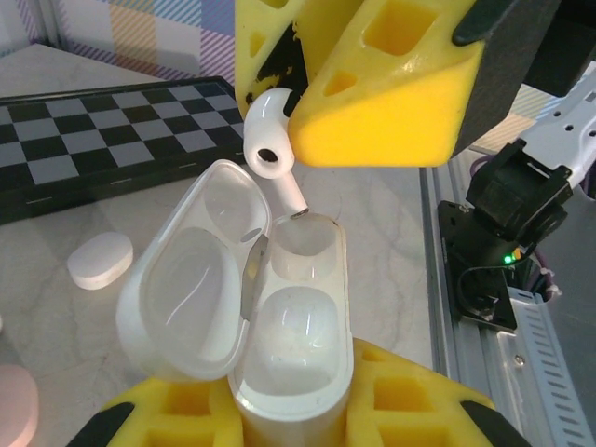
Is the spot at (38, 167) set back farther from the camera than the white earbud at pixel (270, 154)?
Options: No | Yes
Yes

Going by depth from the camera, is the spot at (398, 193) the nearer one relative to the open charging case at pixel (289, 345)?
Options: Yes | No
No

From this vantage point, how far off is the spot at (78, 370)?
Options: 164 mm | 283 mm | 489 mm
283 mm

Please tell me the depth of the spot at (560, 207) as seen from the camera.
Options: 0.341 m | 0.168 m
0.341 m

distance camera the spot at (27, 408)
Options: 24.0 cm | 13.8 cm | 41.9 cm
24.0 cm

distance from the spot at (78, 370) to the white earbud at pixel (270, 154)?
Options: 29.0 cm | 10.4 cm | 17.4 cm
29.0 cm

